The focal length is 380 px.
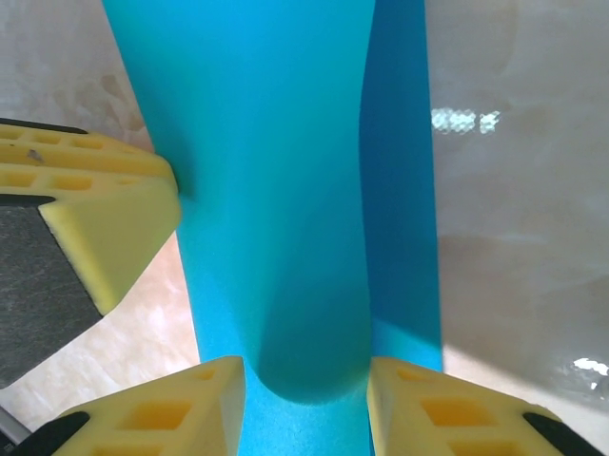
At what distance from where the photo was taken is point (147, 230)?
0.333 ft

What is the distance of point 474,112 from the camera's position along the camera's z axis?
8.1 centimetres

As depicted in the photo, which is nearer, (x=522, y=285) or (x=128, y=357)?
(x=522, y=285)

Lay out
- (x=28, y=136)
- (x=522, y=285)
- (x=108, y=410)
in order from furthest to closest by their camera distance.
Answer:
(x=28, y=136), (x=522, y=285), (x=108, y=410)

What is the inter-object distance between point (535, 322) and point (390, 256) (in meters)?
0.037

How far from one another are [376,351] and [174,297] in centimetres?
8.9

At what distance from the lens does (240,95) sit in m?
0.099

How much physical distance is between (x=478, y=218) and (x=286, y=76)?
58 millimetres

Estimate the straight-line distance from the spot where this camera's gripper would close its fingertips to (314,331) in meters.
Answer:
0.014

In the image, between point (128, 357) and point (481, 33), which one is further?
point (128, 357)

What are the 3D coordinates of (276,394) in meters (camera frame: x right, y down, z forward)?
(-0.009, 0.050, 0.114)

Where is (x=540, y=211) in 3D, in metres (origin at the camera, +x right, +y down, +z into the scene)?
(0.051, -0.004, 0.081)

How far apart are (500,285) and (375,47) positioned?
0.207ft

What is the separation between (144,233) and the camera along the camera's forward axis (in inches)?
3.96

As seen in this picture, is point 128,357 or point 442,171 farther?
point 128,357

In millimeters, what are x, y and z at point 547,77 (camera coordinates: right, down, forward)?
(48, -31, 73)

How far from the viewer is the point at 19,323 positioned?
0.082 m

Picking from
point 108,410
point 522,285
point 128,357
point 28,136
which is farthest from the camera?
point 128,357

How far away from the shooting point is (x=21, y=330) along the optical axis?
0.271 feet

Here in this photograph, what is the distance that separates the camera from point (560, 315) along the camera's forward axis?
0.084m

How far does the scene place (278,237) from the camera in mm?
105

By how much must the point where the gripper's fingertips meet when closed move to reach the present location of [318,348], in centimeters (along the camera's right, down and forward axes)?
(0.3, -0.2, 1.3)

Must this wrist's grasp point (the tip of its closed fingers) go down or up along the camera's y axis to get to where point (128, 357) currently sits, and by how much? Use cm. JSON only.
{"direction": "down", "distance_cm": 3.0}

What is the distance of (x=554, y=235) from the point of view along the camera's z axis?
0.264 feet

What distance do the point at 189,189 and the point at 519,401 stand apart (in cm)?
10.3

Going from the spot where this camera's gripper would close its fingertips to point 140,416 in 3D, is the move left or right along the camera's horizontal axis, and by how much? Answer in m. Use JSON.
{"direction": "left", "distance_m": 0.031}

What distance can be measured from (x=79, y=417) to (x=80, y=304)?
0.032m
